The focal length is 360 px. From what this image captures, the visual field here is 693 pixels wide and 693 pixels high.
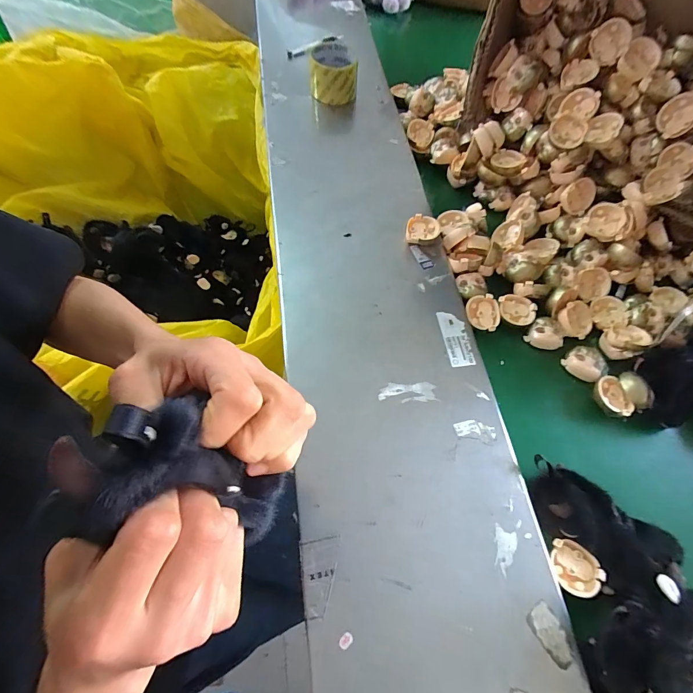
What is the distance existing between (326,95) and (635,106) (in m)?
0.478

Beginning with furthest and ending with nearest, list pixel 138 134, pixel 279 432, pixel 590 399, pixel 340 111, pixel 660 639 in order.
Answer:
pixel 138 134 > pixel 340 111 > pixel 590 399 > pixel 660 639 > pixel 279 432

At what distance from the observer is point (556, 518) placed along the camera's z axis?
0.364m

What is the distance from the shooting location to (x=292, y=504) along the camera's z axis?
42.7 cm

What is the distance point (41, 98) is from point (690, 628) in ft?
3.955

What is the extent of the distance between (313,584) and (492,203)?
0.591 m

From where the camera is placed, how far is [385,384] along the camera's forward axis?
1.399ft

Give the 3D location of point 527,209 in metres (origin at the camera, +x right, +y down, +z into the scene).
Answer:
(0.272, -0.204, 0.543)

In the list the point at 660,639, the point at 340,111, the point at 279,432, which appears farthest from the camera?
the point at 340,111

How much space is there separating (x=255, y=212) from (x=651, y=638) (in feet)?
3.246

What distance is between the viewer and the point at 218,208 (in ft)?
3.109

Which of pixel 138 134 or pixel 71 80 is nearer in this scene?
pixel 71 80

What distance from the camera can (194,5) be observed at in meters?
0.924

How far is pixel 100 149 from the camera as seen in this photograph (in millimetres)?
818

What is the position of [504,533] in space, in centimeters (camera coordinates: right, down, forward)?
(15.9, 18.9, 35.4)

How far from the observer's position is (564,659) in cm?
30.9

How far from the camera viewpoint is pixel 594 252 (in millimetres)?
521

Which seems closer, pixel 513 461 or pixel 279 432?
pixel 279 432

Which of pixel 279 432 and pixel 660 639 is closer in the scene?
pixel 279 432

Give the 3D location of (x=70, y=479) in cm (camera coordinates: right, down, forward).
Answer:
(-10.4, 5.1, 14.0)

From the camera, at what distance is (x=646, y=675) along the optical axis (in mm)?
276

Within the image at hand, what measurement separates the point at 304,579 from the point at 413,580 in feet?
0.333

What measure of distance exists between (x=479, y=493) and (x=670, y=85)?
0.592m
